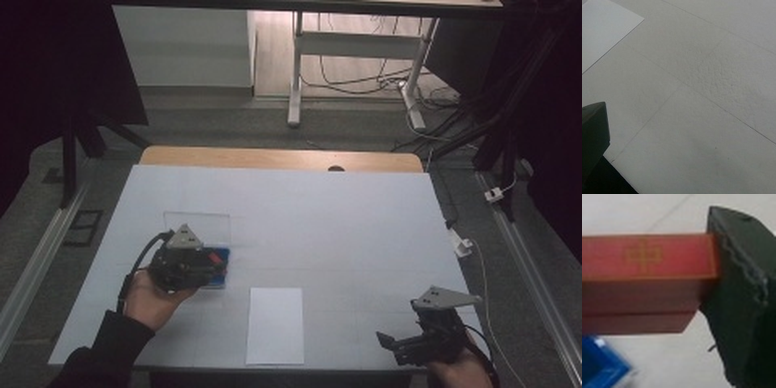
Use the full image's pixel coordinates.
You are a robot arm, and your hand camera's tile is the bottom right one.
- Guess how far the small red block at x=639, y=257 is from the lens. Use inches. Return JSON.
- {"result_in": 4.0}
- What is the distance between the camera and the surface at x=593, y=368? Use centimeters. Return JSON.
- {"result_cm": 17.0}
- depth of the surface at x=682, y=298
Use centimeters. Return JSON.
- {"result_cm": 11.1}
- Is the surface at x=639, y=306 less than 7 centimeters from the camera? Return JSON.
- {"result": false}
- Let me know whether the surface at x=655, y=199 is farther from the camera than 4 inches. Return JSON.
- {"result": true}
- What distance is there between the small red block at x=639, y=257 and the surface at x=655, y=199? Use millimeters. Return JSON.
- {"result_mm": 135}
